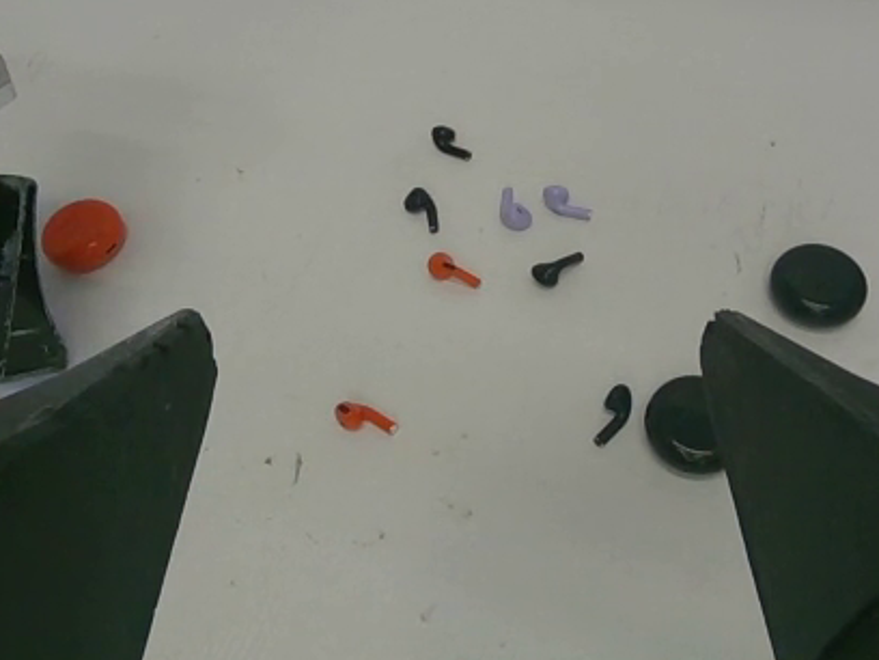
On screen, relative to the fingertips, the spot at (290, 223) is higher.
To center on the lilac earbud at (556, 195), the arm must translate right.
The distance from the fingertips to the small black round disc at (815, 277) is 34.9 centimeters.
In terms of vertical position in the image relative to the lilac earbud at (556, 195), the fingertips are further down.
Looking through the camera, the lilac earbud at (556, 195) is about 50.9 centimeters away.
